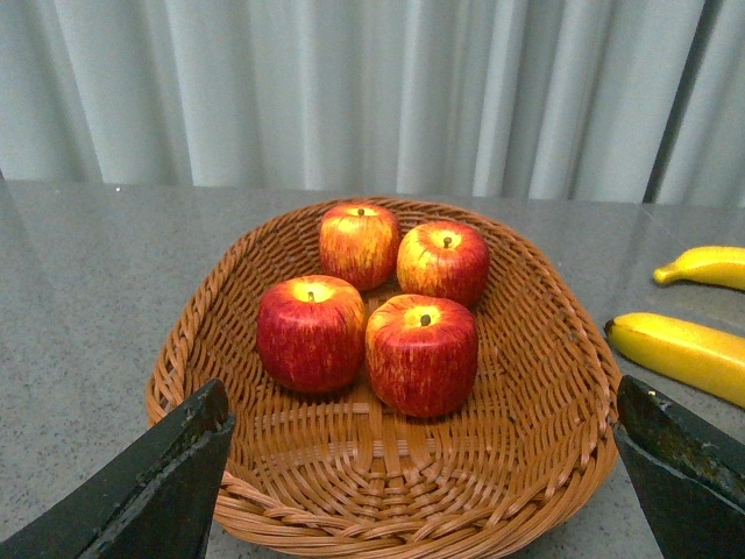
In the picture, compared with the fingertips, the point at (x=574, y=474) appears lower.
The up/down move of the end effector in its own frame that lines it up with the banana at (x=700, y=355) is 13 cm down.
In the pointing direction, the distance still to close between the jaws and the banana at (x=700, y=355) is 17 cm.
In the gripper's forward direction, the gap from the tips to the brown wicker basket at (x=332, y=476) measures 8 cm.
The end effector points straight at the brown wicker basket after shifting 3 cm left and 14 cm down.
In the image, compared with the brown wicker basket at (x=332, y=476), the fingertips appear higher.
